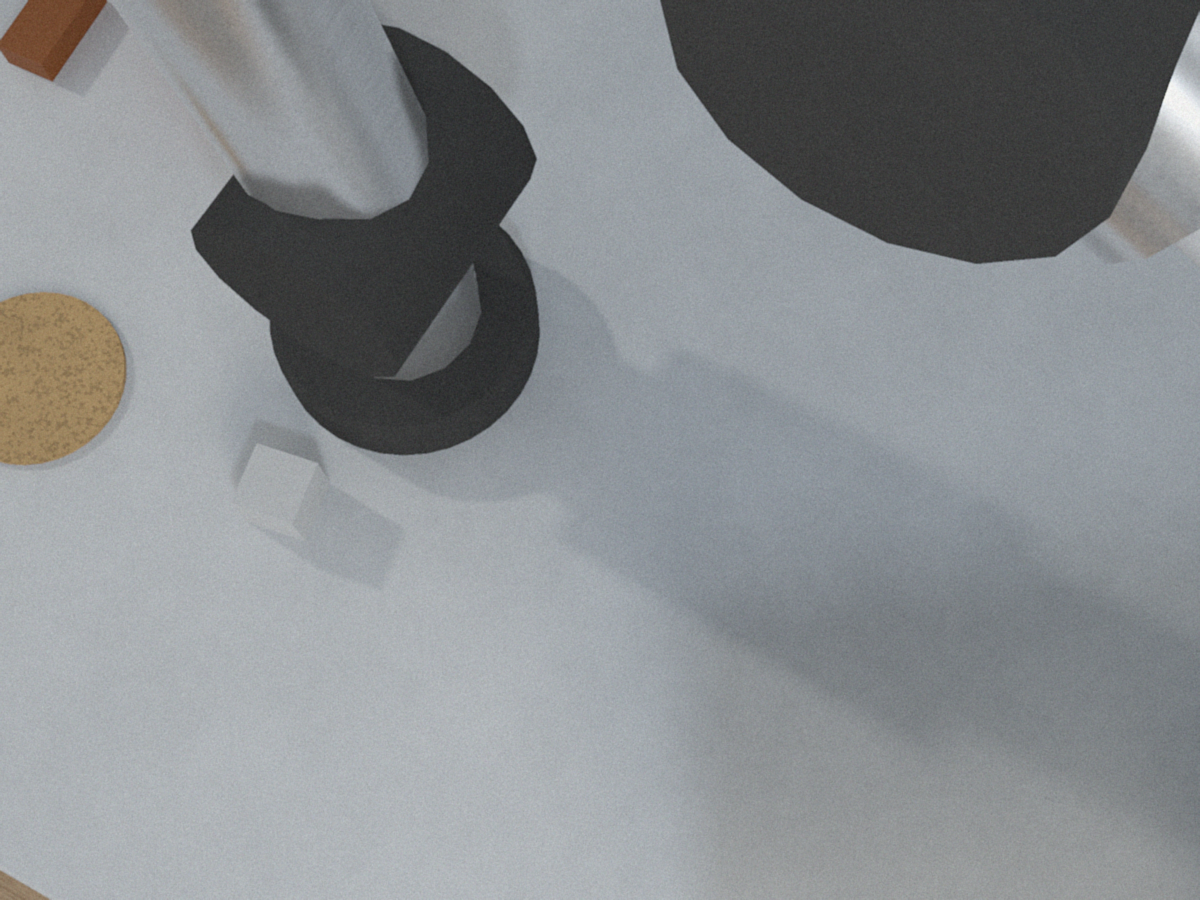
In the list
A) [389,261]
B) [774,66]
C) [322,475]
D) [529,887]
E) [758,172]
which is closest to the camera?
[774,66]

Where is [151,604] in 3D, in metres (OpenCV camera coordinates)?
(-0.217, 0.075, 0.712)

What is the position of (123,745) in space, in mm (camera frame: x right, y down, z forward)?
(-223, 138, 690)

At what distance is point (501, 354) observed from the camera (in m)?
0.71

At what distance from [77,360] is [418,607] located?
0.720 ft

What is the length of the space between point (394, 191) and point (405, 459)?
0.20 metres

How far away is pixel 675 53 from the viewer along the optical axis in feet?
1.05

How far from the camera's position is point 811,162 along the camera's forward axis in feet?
1.08

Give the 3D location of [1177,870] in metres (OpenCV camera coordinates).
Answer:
(0.262, 0.190, 0.667)

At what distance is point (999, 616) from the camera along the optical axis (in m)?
0.71

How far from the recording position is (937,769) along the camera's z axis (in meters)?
0.68

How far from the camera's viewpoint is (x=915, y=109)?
0.29 meters

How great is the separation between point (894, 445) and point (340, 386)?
275 millimetres

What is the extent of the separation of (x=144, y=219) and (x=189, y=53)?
31.5 cm

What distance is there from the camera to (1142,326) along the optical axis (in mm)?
754

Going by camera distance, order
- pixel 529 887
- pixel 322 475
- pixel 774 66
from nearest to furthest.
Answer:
pixel 774 66, pixel 529 887, pixel 322 475

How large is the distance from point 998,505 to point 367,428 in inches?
12.21

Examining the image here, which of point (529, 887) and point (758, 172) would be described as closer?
point (529, 887)

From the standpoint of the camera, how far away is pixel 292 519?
0.69 m

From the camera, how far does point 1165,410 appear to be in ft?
2.42

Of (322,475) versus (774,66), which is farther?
(322,475)

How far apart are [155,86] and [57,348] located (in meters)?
0.16

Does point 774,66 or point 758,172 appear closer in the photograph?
point 774,66
